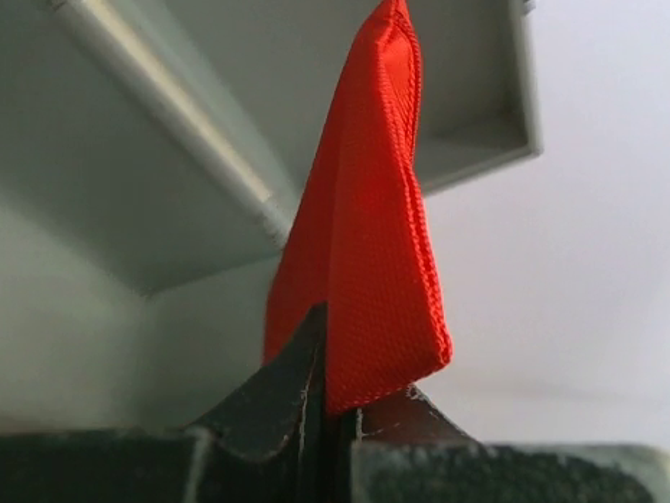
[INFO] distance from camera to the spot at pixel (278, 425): 3.1 in
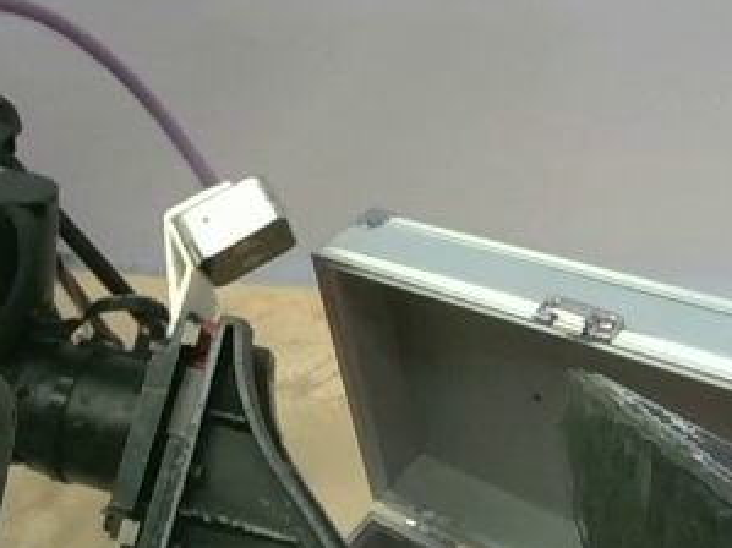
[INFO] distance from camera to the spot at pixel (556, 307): 13.6 in
